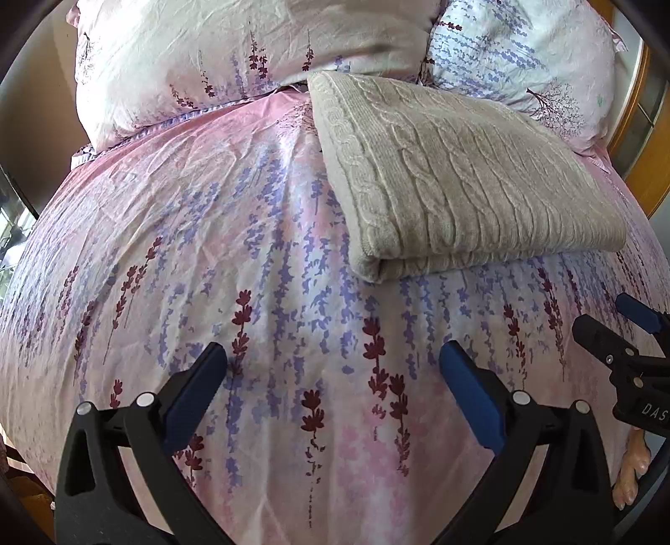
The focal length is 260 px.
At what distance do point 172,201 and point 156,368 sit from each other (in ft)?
0.421

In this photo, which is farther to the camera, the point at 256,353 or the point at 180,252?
the point at 180,252

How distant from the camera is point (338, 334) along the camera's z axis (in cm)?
11.4

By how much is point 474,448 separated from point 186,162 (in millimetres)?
294

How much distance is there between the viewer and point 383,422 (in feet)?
0.304

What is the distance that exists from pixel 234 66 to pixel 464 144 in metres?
0.250

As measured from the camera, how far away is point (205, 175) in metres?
0.184

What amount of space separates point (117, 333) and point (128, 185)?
166 mm

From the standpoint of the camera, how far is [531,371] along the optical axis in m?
0.103

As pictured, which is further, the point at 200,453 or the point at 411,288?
the point at 411,288

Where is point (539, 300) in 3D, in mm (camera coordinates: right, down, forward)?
(132, 18, 126)

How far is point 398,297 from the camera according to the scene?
0.415ft

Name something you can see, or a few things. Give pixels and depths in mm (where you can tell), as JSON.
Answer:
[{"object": "pink floral cover", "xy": [252, 273], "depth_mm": 135}, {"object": "beige cable-knit sweater", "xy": [457, 185]}]

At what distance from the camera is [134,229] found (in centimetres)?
15.3

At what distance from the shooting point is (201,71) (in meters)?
0.188

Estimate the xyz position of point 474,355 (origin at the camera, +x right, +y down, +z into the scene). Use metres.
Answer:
(0.070, 0.042, 0.111)

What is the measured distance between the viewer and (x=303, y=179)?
6.45 inches

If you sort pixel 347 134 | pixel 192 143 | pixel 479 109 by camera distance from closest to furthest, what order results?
1. pixel 347 134
2. pixel 479 109
3. pixel 192 143
